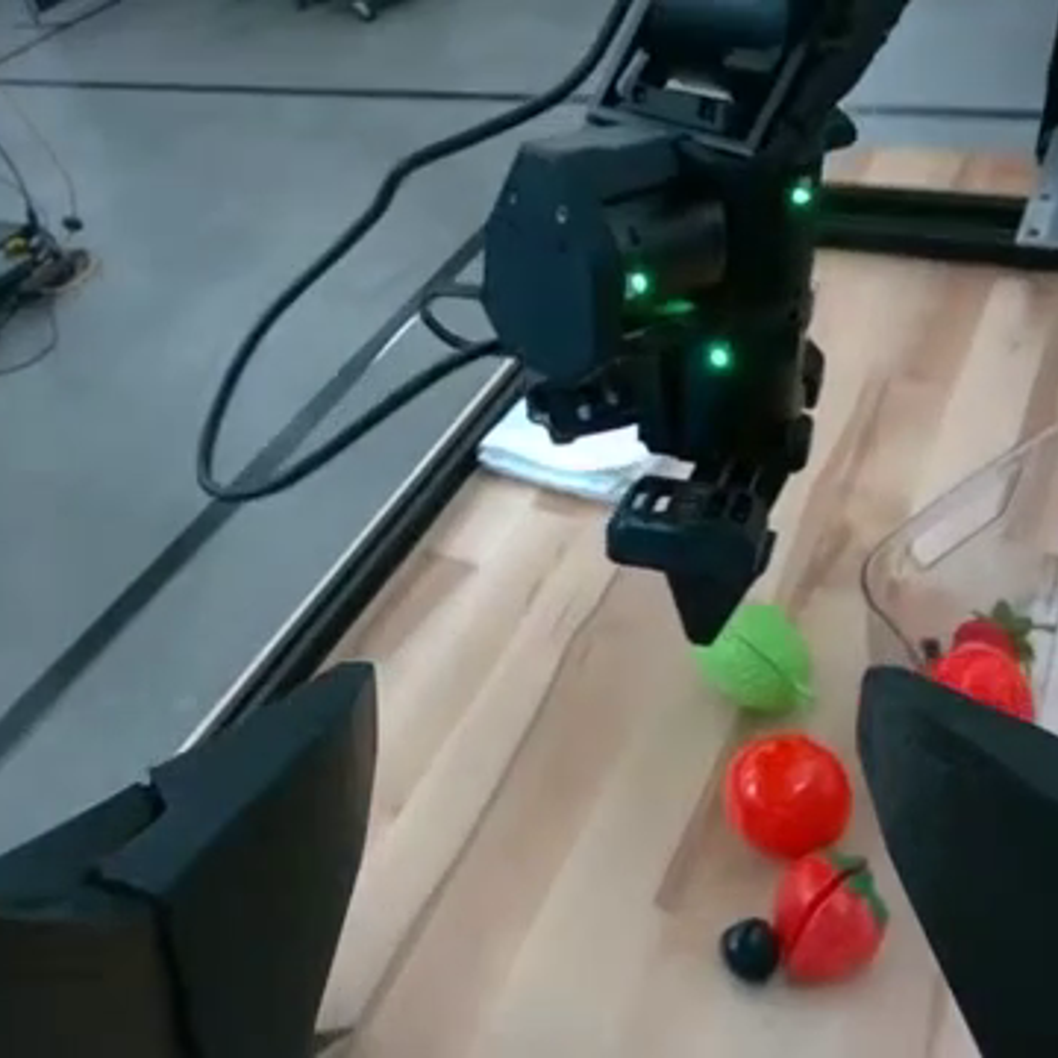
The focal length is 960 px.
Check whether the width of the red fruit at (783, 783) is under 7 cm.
yes
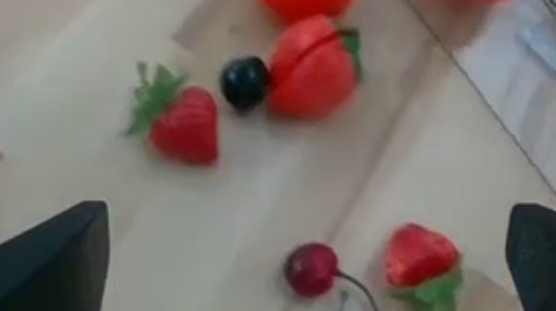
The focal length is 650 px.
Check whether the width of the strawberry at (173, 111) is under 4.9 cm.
yes
